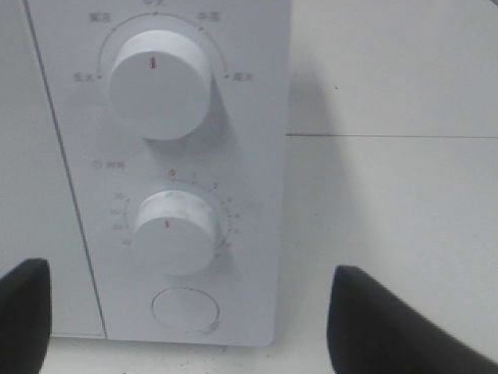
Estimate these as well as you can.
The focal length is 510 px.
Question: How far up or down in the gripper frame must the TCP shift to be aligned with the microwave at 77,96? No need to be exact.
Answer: 3 centimetres up

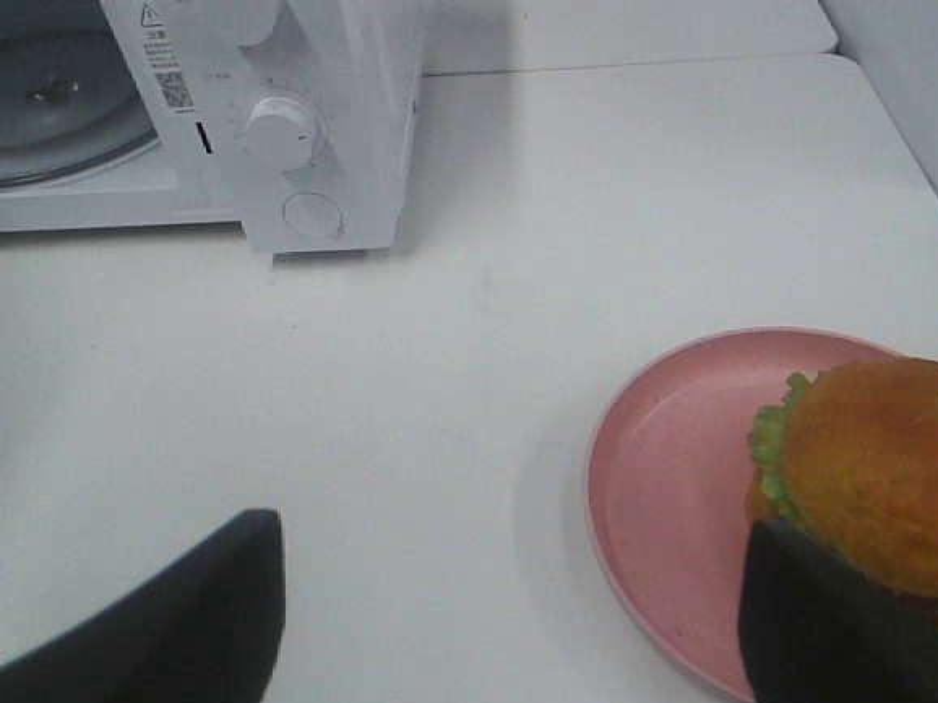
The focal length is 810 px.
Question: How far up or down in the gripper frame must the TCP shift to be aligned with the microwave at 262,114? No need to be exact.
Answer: 4 centimetres up

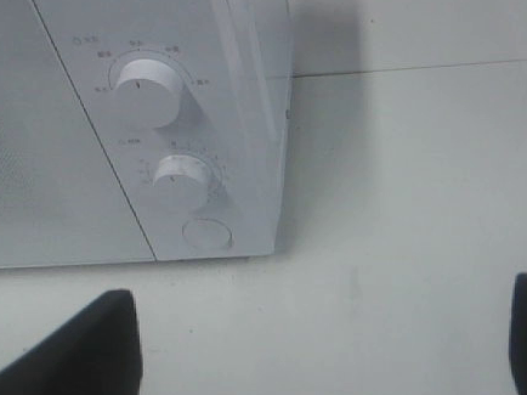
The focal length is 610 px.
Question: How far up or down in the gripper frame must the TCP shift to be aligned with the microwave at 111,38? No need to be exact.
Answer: 2 centimetres up

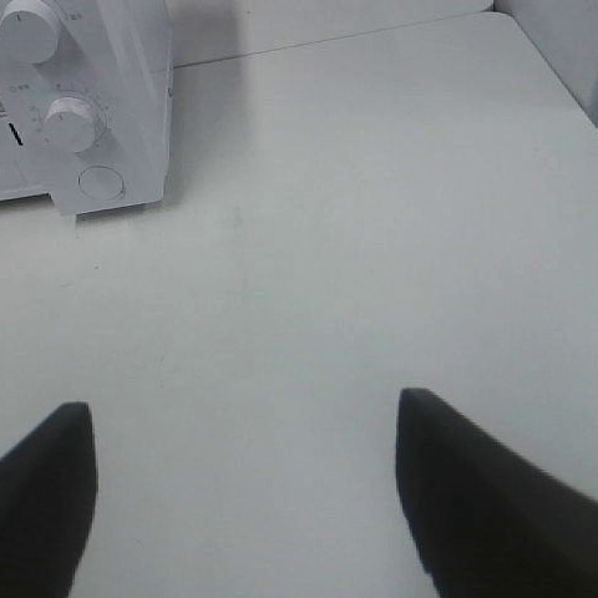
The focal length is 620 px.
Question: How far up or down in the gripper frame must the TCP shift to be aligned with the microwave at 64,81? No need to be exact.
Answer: 4 centimetres up

